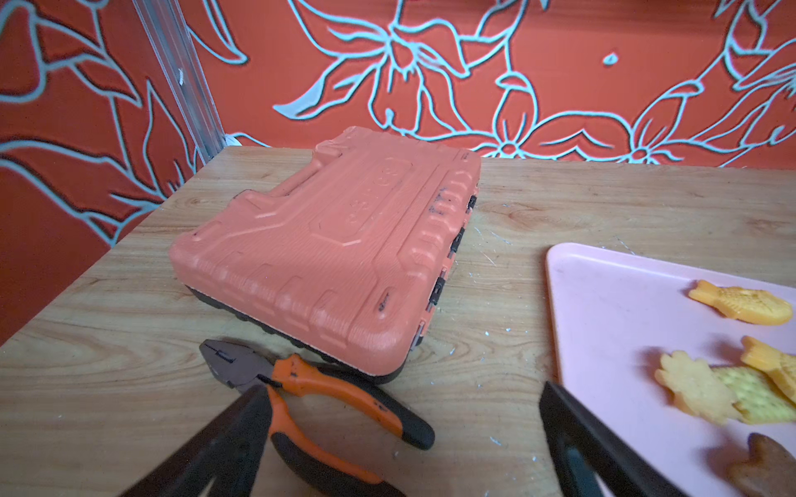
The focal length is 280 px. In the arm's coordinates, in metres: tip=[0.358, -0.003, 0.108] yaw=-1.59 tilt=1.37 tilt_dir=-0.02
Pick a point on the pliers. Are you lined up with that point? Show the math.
Pliers: at (241, 368)
Spot straight below the gripper: (398, 481)
Gap right in the picture: about -0.104 m
Gap up in the picture: about 0.051 m
Picture right, in the arm's axes = (cos(yaw), sin(yaw)) = (cos(-1.59), sin(-1.59)) = (-0.019, -1.000)
Picture up, in the arm's axes = (-sin(yaw), cos(yaw)) = (1.000, -0.019)
Move = gap right * picture right + gap up * picture up = -0.104 * (-0.019, -1.000) + 0.051 * (1.000, -0.019) = (0.053, 0.103) m
New position = tip + move = (0.358, -0.003) + (0.053, 0.103) = (0.411, 0.100) m
Distance to move = sqrt(0.053^2 + 0.103^2) = 0.116 m
Lined up (within 0.02 m)? 0.116 >= 0.02, so no
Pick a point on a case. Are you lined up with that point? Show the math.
Case: at (324, 257)
Spot straight below the gripper: (398, 481)
Gap right in the picture: about -0.056 m
Gap up in the picture: about 0.108 m
Picture right, in the arm's axes = (cos(yaw), sin(yaw)) = (cos(-1.59), sin(-1.59)) = (-0.019, -1.000)
Picture up, in the arm's axes = (-sin(yaw), cos(yaw)) = (1.000, -0.019)
Move = gap right * picture right + gap up * picture up = -0.056 * (-0.019, -1.000) + 0.108 * (1.000, -0.019) = (0.109, 0.054) m
New position = tip + move = (0.358, -0.003) + (0.109, 0.054) = (0.467, 0.051) m
Distance to move = sqrt(0.109^2 + 0.054^2) = 0.122 m
Lined up (within 0.02 m)? 0.122 >= 0.02, so no
